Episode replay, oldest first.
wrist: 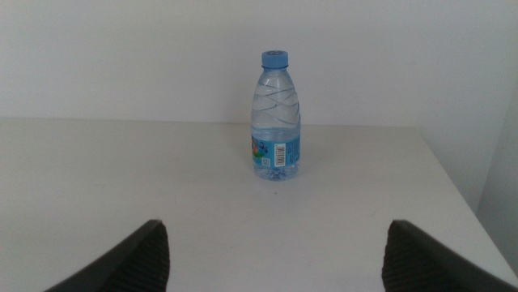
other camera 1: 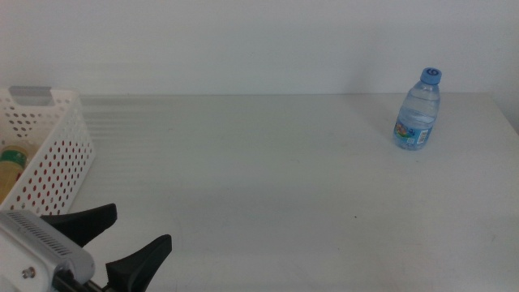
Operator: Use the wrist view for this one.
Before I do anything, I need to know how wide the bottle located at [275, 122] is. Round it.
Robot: 0.06 m
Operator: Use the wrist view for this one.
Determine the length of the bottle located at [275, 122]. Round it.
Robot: 0.17 m
